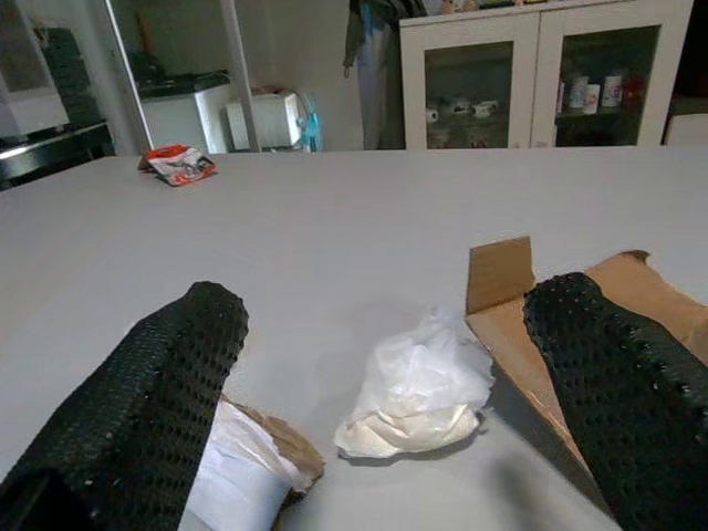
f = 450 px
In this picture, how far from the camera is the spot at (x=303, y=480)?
16.2 cm
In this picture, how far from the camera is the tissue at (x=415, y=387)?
16.9 cm
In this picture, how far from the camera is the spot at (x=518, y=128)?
116.9 cm
